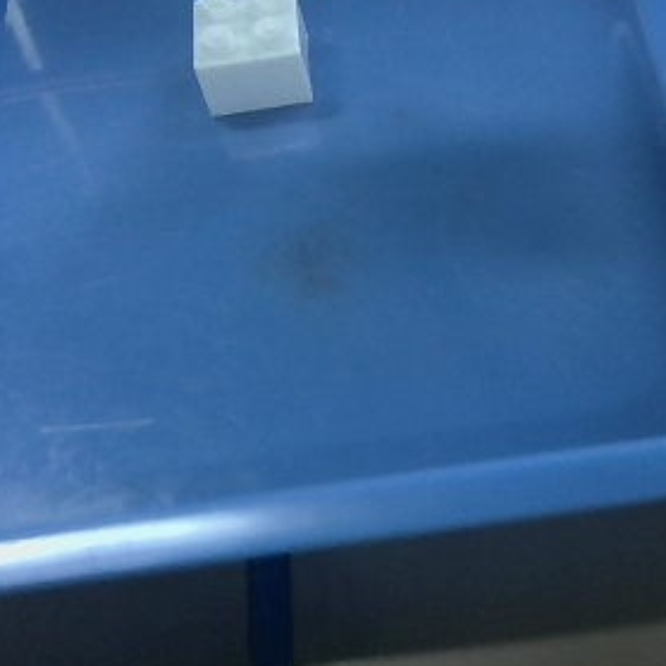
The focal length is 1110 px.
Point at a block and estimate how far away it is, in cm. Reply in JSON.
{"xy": [249, 37], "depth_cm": 33.3}
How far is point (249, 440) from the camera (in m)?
0.28
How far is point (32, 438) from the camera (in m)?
0.28
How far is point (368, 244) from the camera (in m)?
0.31
